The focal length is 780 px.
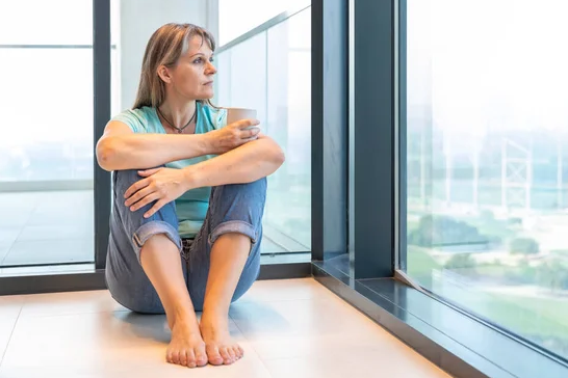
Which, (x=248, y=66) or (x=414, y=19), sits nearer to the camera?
(x=414, y=19)

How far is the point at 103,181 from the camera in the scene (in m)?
2.80

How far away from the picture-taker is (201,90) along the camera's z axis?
7.23 ft

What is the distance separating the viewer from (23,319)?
2353mm

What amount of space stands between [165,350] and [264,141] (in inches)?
24.1

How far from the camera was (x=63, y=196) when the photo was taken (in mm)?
2799

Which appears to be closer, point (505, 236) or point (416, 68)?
point (505, 236)

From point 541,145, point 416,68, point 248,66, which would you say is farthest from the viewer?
point 248,66

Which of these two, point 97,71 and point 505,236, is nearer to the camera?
point 505,236

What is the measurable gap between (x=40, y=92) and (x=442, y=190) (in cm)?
142

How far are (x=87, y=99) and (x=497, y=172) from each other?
4.96 ft

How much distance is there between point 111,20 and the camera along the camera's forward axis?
9.12 ft

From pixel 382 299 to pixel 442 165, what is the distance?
44 centimetres

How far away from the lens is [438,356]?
1855mm

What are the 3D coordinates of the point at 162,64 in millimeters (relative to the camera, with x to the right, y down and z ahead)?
(-346, -355, 2218)

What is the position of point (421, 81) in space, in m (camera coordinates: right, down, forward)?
(0.44, -0.34, 2.45)

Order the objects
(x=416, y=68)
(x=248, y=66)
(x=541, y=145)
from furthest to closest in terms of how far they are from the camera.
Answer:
(x=248, y=66), (x=416, y=68), (x=541, y=145)

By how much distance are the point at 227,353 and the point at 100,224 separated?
1.10 m

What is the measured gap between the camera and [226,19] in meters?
2.91

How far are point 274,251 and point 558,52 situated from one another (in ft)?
5.33

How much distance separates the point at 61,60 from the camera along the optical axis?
2.74m

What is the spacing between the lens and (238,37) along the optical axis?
2940 mm

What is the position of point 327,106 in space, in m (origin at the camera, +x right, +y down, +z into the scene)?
(0.17, -0.32, 2.97)
